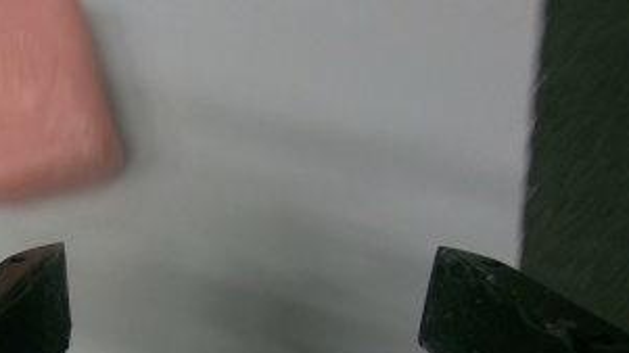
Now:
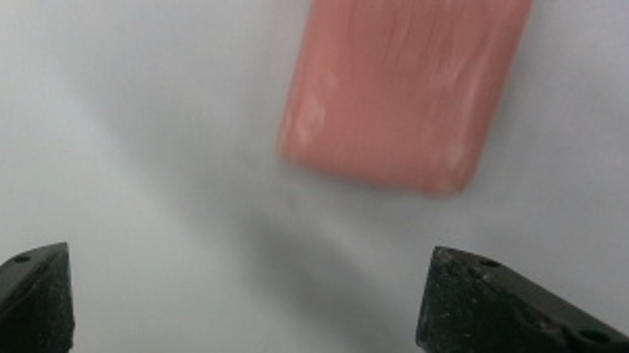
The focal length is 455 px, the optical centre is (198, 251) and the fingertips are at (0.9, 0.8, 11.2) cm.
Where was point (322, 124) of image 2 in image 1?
out of view
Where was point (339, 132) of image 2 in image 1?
out of view
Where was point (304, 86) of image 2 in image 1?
out of view
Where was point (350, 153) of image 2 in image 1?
[3, 156]
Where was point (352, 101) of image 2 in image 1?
out of view
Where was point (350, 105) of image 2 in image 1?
out of view
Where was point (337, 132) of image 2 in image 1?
out of view
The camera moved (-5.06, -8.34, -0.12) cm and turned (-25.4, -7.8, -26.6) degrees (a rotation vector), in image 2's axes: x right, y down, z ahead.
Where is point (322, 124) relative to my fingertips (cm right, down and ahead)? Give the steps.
In image 1: out of view, so can't triangulate
Estimated depth ≈ 12.0 cm
Right of the camera = (x − centre x) × depth ÷ focal length = (322 − 198) × 12.0 ÷ 455 = 3.3 cm
Down from the camera = (y − centre y) × depth ÷ focal length = (124 − 251) × 12.0 ÷ 455 = -3.3 cm
Offset = (right, down, depth) − fingertips = (3.3, -3.3, 12.0) − (0.9, 0.8, 11.2) = (2.4, -4.1, 0.8) cm
Between the fingers? no
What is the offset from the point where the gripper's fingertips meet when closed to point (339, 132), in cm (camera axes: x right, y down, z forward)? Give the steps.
In image 1: out of view, so can't triangulate
Estimated depth ≈ 12.0 cm
Right of the camera = (x − centre x) × depth ÷ focal length = (339 − 198) × 12.0 ÷ 455 = 3.7 cm
Down from the camera = (y − centre y) × depth ÷ focal length = (132 − 251) × 12.0 ÷ 455 = -3.1 cm
Offset = (right, down, depth) − fingertips = (3.7, -3.1, 12.0) − (0.9, 0.8, 11.2) = (2.8, -3.9, 0.8) cm
Between the fingers? no
